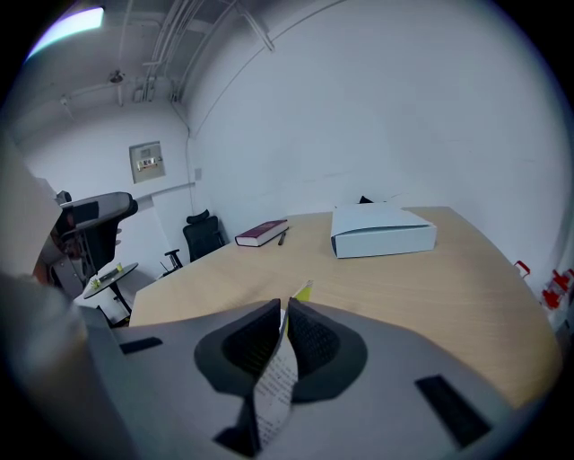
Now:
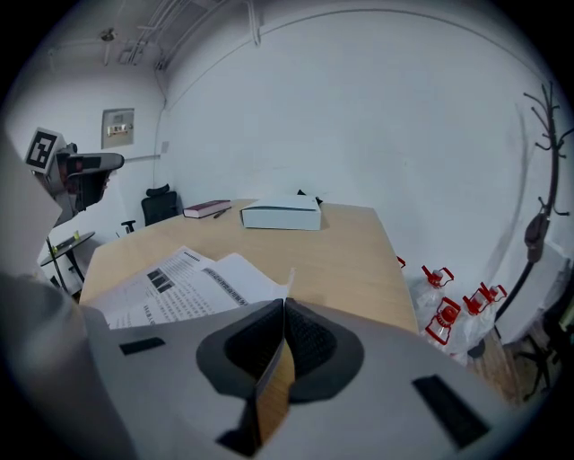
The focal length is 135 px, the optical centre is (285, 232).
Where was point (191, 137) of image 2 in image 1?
[224, 160]
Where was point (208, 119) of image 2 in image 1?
[239, 138]
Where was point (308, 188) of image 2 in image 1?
[370, 192]
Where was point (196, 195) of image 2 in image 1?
[240, 218]
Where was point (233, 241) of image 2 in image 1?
[340, 285]
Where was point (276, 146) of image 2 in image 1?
[325, 152]
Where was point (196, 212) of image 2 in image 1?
[254, 239]
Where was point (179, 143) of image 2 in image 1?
[213, 168]
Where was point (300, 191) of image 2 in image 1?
[363, 198]
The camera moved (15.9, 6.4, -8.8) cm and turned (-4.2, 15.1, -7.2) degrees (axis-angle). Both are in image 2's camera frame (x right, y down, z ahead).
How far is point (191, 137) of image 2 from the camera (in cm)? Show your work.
Match in image 1: (224, 160)
Lens distortion: too large to triangulate
Depth ≈ 108.3 cm
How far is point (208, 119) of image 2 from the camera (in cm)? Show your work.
Match in image 1: (239, 138)
Lens distortion: too large to triangulate
Depth ≈ 91.5 cm
